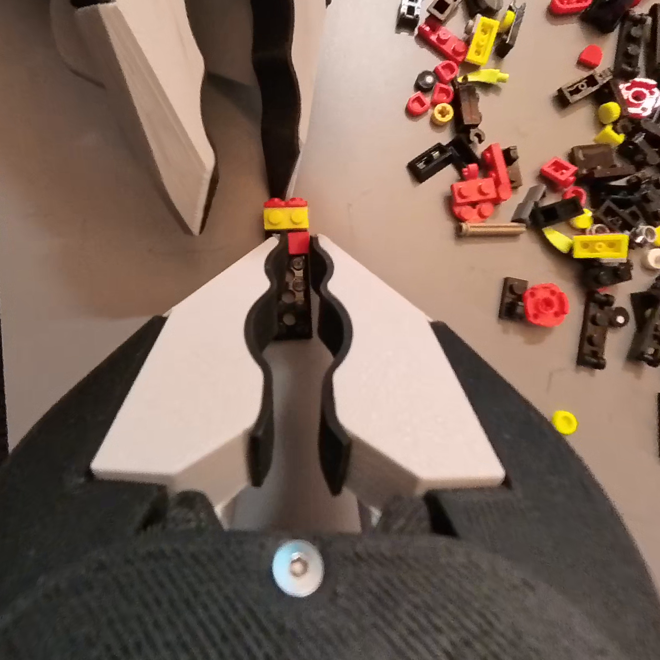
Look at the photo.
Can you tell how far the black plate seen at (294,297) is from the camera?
Depth: 16 cm.

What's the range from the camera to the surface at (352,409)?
It's 8 cm away.

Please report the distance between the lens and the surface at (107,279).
About 15 cm.

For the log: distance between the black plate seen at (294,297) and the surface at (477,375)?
I'd say 9 cm.

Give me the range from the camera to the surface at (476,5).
I'd estimate 16 cm.

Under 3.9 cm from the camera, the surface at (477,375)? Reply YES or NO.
NO

